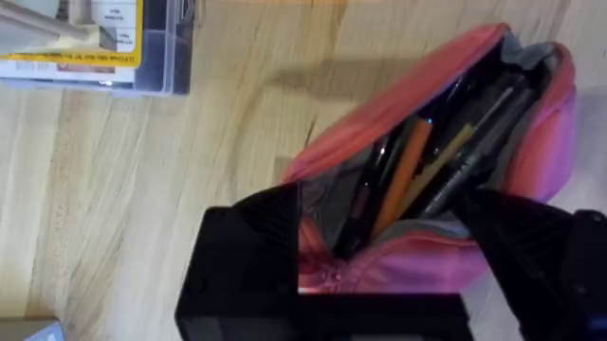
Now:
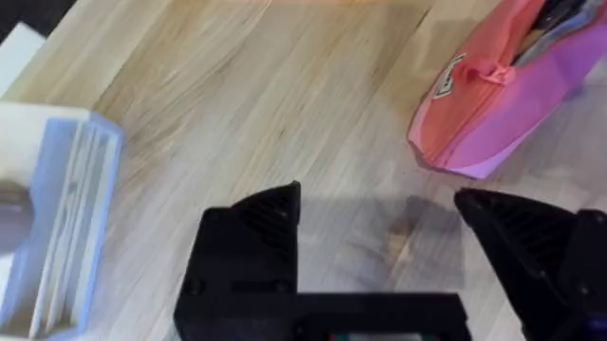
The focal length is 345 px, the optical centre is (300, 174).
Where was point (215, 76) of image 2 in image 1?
[115, 251]
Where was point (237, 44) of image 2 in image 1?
[123, 212]
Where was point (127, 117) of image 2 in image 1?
[58, 308]
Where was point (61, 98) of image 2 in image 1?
[0, 297]
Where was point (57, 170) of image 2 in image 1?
out of view
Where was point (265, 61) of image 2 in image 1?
[155, 225]
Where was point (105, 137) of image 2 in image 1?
out of view
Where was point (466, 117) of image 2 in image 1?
out of view
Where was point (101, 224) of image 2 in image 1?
out of view
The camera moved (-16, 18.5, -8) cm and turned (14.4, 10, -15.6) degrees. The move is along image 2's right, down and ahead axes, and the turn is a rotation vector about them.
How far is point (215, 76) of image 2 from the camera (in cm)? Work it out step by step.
Same point in image 1: (115, 251)
Lens distortion: small
Corrected for the turn = (115, 251) rotated by (-14.4, -10, 15.6) degrees = (-22, 290)
Shift in x = -22 − 215 = -237 px
Pixels from centre = -22 − 300 = -322 px
Depth = (focal length × move right − pixels from centre × move ahead) / shift = (345 × (-16) − (-322) × (-8)) / (-237) = (-5520 − 2576) / (-237) = -8096 / (-237) = 34.2 cm
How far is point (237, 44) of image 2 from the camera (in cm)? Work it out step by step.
Same point in image 1: (123, 212)
Lens distortion: small
Corrected for the turn = (123, 212) rotated by (-14.4, -10, 15.6) degrees = (11, 245)
Shift in x = 11 − 237 = -226 px
Pixels from centre = 11 − 300 = -289 px
Depth = (focal length × move right − pixels from centre × move ahead) / shift = (345 × (-16) − (-289) × (-8)) / (-226) = (-5520 − 2312) / (-226) = -7832 / (-226) = 34.7 cm
